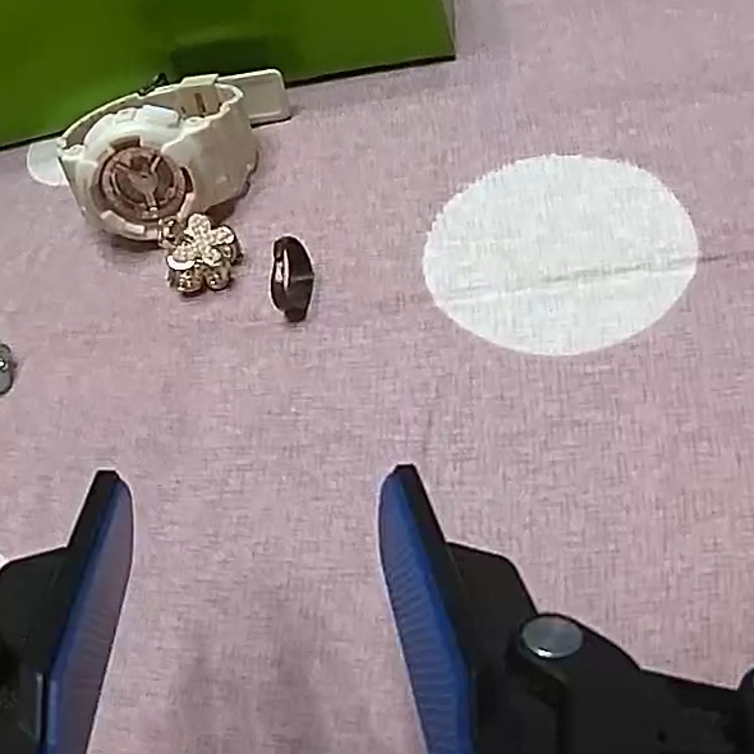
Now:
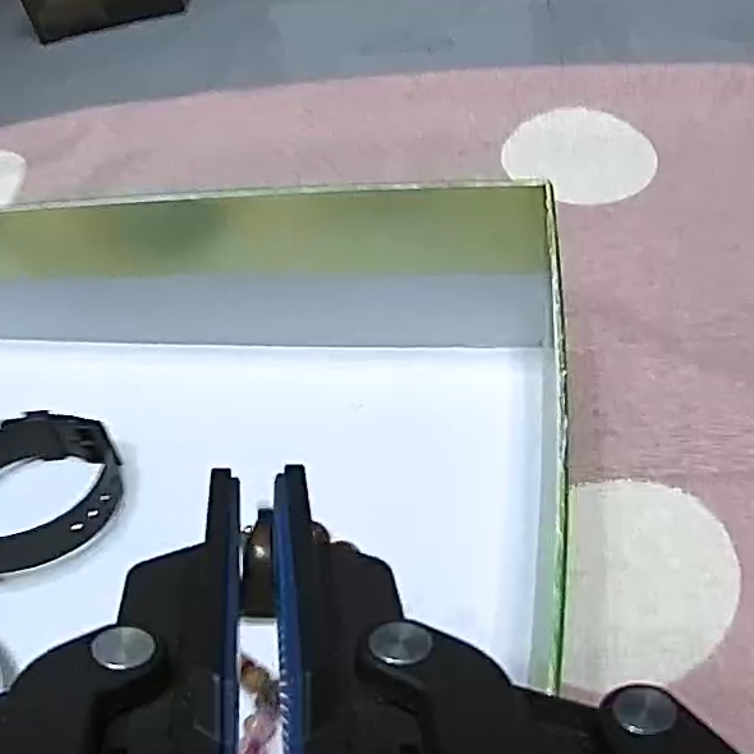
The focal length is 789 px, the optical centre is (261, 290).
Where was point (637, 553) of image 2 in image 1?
out of view
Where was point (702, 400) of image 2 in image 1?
out of view
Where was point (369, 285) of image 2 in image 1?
out of view
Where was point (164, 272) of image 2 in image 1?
out of view
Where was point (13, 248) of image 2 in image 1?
out of view
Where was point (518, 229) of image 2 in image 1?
out of view
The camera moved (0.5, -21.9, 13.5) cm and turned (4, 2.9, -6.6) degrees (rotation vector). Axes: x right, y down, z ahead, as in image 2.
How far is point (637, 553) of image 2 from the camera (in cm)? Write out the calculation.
Same point in image 1: out of view, so can't triangulate
Depth by eye ≈ 20.2 cm
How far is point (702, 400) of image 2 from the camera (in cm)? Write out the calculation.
Same point in image 1: out of view, so can't triangulate
Depth by eye ≈ 23.1 cm
